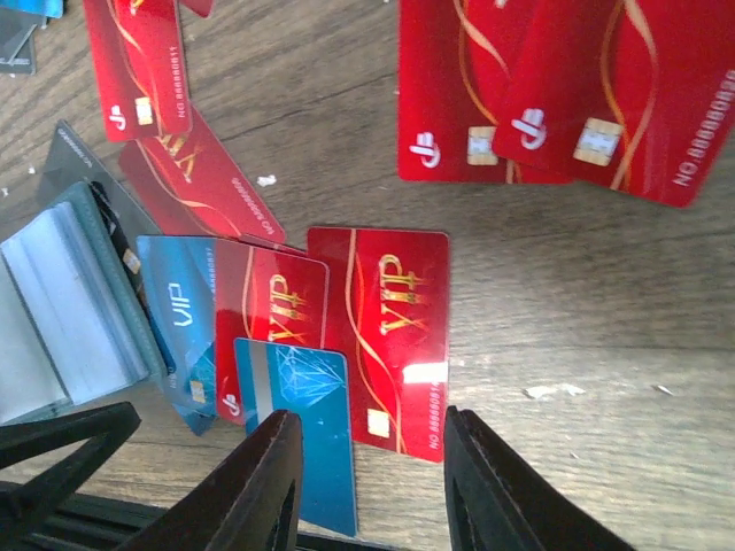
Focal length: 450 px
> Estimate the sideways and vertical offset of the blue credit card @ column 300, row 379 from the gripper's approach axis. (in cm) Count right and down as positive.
[-2.9, 4.5]
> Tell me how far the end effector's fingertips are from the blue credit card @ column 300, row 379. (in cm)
9.3
